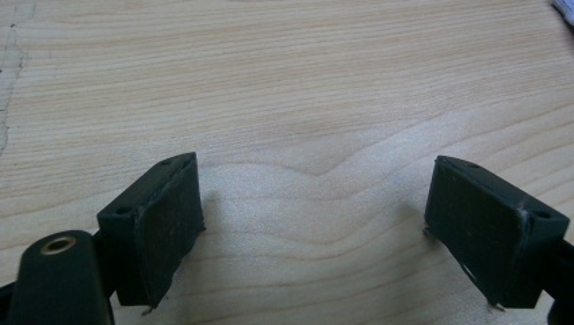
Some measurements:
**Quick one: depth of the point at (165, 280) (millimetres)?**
Relative to the camera, the point at (165, 280) sits at a depth of 69 mm.

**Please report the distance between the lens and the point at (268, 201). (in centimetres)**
The point at (268, 201) has a depth from the camera of 10.3 cm.

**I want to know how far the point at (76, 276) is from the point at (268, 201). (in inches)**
The distance of the point at (76, 276) from the point at (268, 201) is about 2.4 in.

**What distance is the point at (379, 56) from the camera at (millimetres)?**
Along the camera's viewing axis, the point at (379, 56) is 135 mm out.

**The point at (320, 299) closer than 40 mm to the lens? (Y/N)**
N.

